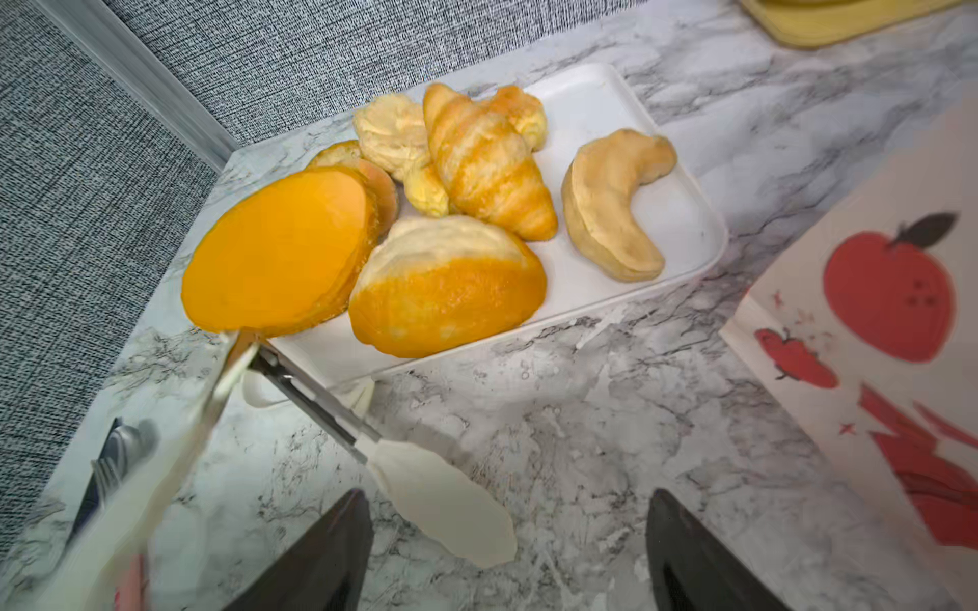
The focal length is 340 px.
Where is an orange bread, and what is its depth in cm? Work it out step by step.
Location: (280, 257)
Endpoints: (183, 303), (377, 216)
Apparent span = sqrt((377 - 183)**2 + (303 - 216)**2) = 213 px
Physical span ~ 15.8 cm
Depth = focal length * physical span / apparent span = 340 * 15.8 / 213 = 25.2 cm
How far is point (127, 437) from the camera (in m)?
0.279
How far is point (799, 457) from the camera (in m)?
0.166
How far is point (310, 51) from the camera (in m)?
0.470
